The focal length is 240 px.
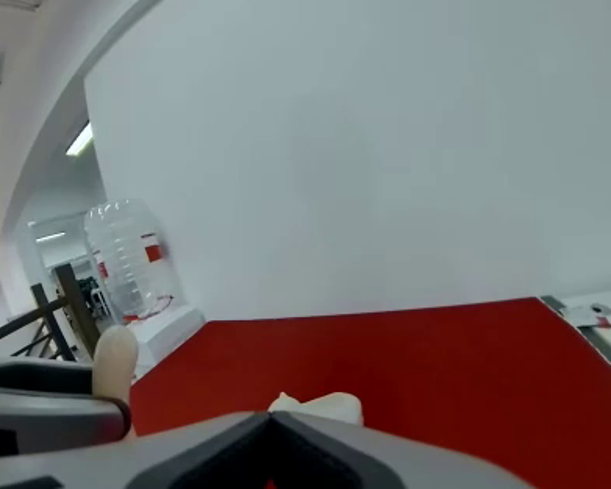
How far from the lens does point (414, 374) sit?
1.343ft

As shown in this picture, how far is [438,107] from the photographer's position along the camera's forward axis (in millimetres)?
565

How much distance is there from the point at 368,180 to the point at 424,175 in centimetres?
14.5

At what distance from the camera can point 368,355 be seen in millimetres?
497

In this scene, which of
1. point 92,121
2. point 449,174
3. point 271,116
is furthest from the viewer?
point 92,121

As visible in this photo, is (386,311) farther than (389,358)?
Yes

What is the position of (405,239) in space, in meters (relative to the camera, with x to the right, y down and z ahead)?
(0.270, -0.018, 0.640)

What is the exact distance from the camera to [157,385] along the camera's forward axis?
1.614 ft

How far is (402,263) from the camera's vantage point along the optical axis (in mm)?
652

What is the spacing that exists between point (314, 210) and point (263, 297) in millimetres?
334

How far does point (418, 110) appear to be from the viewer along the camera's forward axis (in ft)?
1.901

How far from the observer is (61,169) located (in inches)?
113.64

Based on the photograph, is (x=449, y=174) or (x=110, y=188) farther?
(x=110, y=188)

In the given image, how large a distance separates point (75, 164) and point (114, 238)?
4.487m

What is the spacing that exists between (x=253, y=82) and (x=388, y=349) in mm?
813

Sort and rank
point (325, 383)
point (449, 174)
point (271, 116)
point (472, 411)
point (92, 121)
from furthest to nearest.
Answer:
point (92, 121) → point (271, 116) → point (449, 174) → point (325, 383) → point (472, 411)

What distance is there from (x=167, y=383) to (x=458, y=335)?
755 millimetres

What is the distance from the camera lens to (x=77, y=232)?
3287 millimetres

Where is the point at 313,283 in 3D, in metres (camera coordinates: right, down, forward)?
(0.026, 0.119, 0.724)

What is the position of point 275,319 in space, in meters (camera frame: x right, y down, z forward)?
(-0.097, 0.253, 0.768)

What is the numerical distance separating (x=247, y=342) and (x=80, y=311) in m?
1.735

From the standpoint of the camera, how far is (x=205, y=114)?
27.87 inches

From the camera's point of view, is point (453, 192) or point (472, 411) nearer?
point (472, 411)
